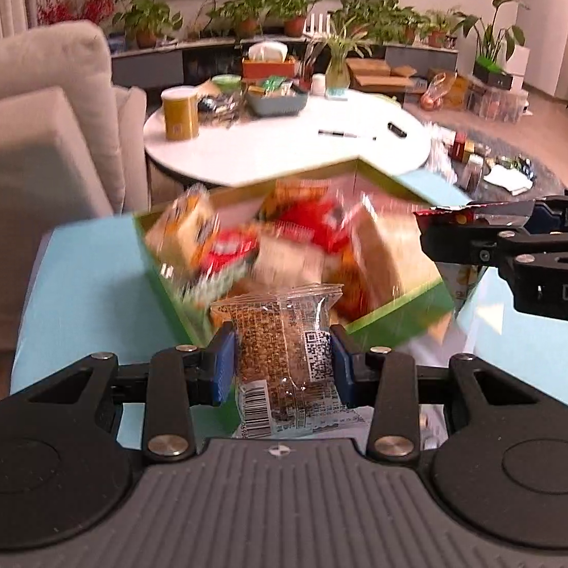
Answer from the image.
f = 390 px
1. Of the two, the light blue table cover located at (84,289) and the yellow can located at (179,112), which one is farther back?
The yellow can.
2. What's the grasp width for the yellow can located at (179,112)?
Approximately 8.3 cm.
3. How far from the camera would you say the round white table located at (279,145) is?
Approximately 86.1 cm.
